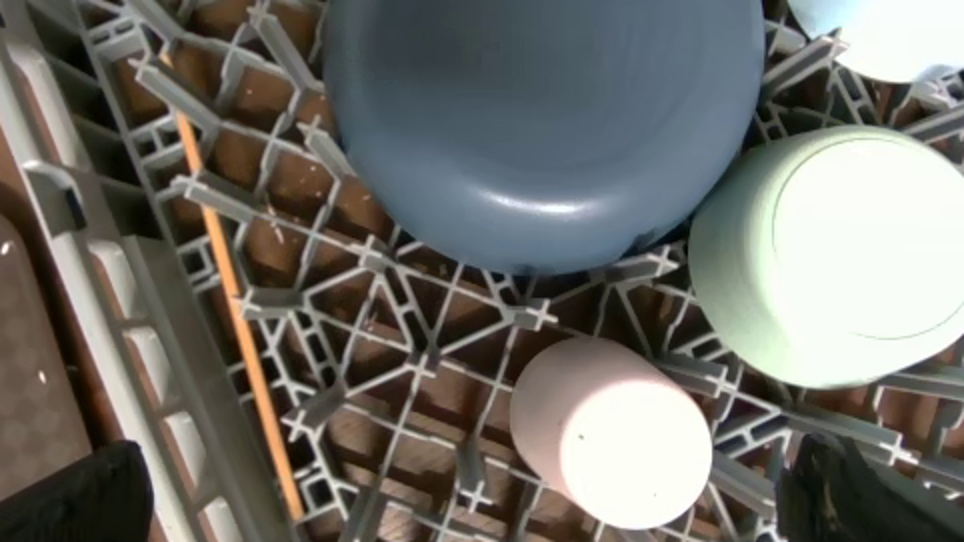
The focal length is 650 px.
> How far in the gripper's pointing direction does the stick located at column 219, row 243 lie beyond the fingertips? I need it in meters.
~0.221 m
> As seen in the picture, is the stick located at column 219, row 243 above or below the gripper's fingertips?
above
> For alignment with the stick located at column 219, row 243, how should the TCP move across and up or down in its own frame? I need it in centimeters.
11.8 cm left and 5.5 cm down
